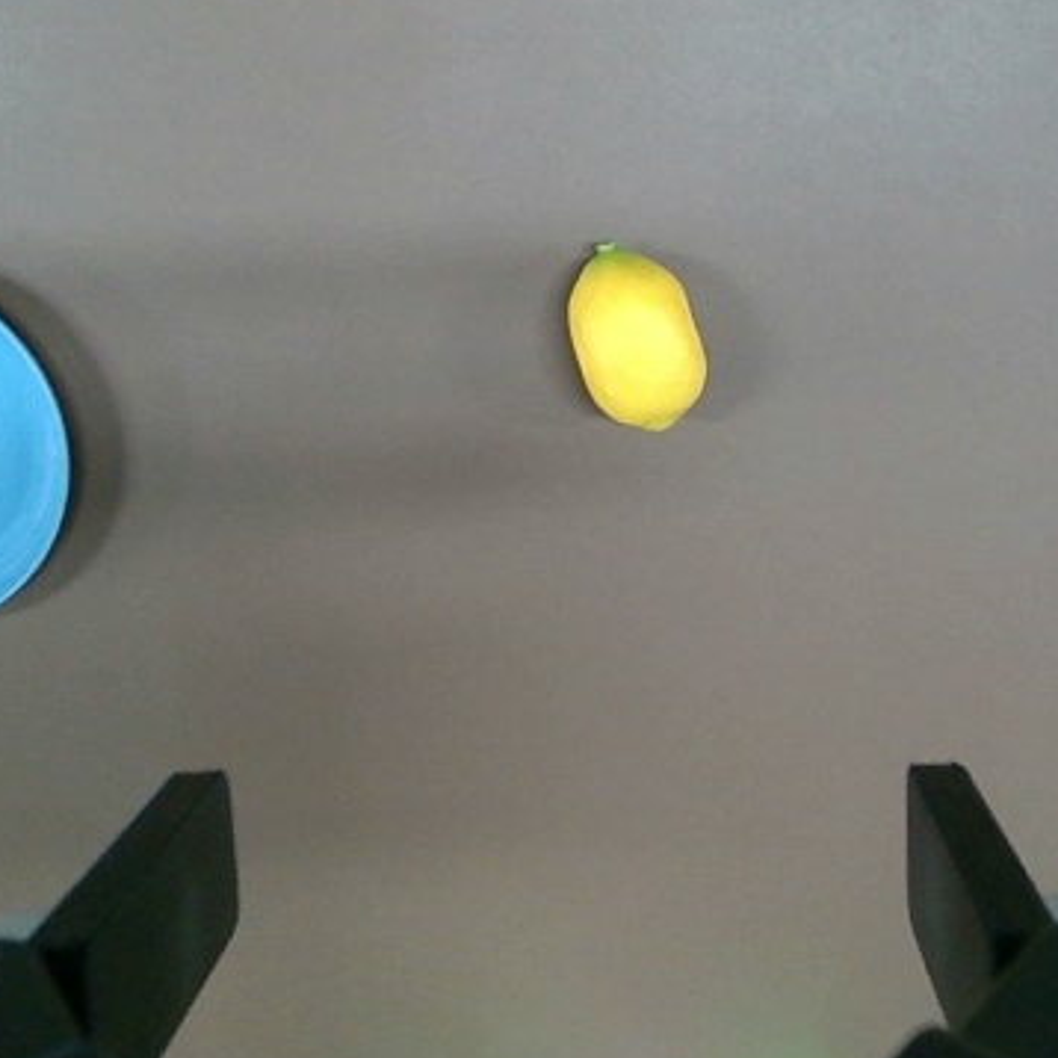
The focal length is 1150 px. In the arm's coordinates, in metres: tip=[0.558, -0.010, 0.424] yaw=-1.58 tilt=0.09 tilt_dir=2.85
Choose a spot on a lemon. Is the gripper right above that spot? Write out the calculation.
Lemon: pixel (630, 317)
Going straight down, the gripper lands at: (635, 334)
Offset right in the image ≈ -0.002 m
Offset up in the image ≈ 0.008 m
Image right, in the arm's axes = (cos(yaw), sin(yaw)) = (cos(-1.58), sin(-1.58)) = (-0.009, -1.000)
Image up, in the arm's axes = (-sin(yaw), cos(yaw)) = (1.000, -0.009)
Move = offset right × image right + offset up × image up = -0.002 × (-0.009, -1.000) + 0.008 × (1.000, -0.009) = (0.008, 0.002) m
New position = tip + move = (0.558, -0.010) + (0.008, 0.002) = (0.566, -0.008) m
Length of the move = √(0.008² + 0.002²) = 0.008 m
Lined up (within 0.02 m)? 0.008 < 0.02, so yes
